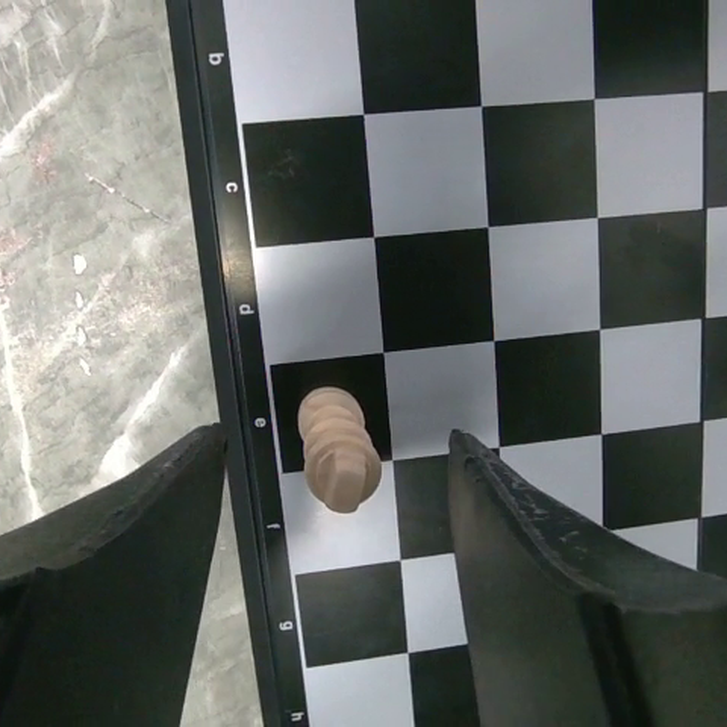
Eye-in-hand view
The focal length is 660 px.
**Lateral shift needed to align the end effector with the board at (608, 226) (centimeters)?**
Right 7.4 centimeters

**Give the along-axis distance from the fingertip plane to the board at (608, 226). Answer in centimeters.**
6.6 centimeters

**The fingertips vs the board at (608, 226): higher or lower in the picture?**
Lower

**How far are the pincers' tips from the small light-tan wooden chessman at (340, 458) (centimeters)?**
1.5 centimeters

